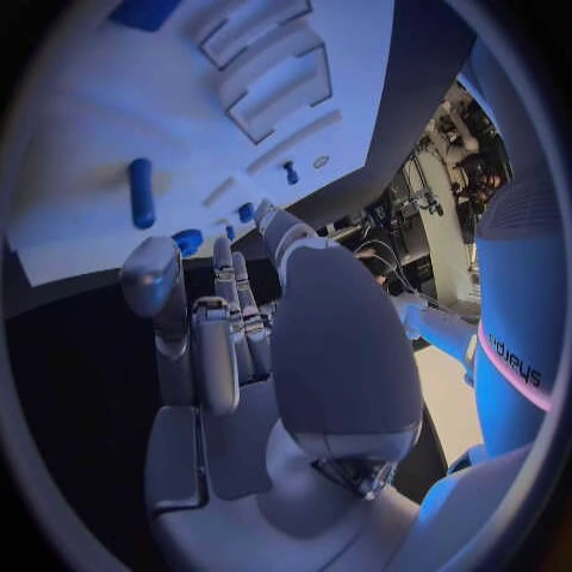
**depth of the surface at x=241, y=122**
The depth is 82 millimetres.

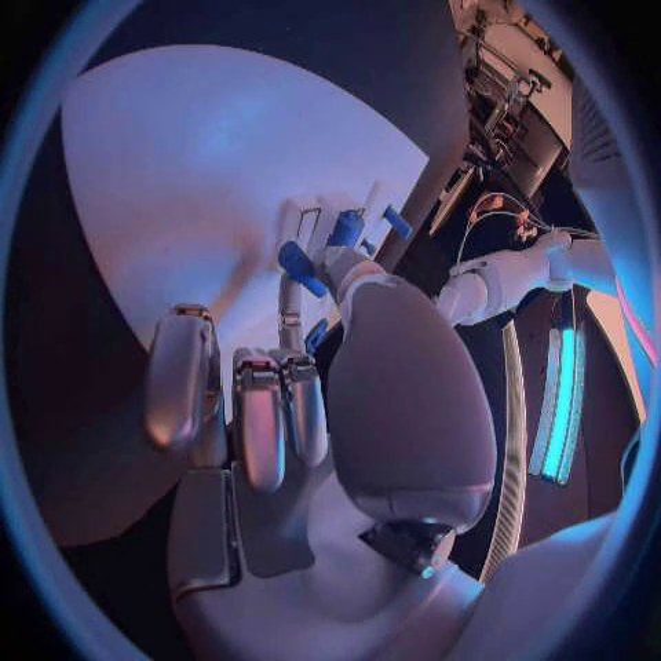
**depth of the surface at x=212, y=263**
The depth is 98 millimetres.

